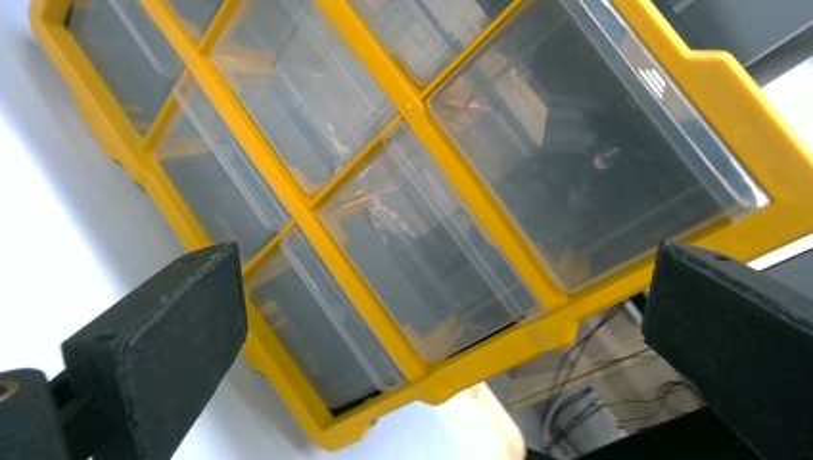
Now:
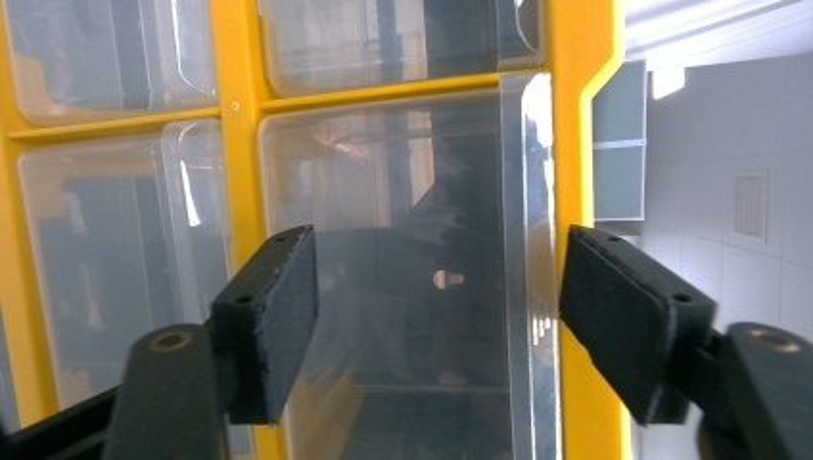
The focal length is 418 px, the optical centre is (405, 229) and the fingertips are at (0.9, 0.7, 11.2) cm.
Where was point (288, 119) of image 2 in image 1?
[438, 94]
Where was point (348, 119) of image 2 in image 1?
[457, 83]
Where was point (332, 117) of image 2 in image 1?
[449, 85]
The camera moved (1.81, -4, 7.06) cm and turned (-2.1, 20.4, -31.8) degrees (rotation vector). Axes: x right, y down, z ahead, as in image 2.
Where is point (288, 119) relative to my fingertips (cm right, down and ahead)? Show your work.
Same point in image 1: (438, 94)
Lens distortion: small
Without the rotation = (438, 94) rotated by (2.1, -20.4, 31.8) degrees = (367, 75)
Parallax in x = 367 - 288 = 79 px
Pixels from centre = 367 - 405 = -38 px
Depth = (focal length * move right - pixels from centre * move ahead) / parallax = (418 * 1.81 - (-38) * 7.06) / 79 = (756.58 - (-268.28)) / 79 = 1024.86 / 79 = 13.0 cm
Right of the camera = (x - centre x) * depth / focal length = (288 - 405) * 13.0 / 418 = -3.6 cm
Down from the camera = (y - centre y) * depth / focal length = (119 - 229) * 13.0 / 418 = -3.4 cm
From the fingertips = (right, down, depth) - fingertips = (-3.6, -3.4, 13.0) - (0.9, 0.7, 11.2) = (-4.5, -4.1, 1.8) cm
Between the fingers? no
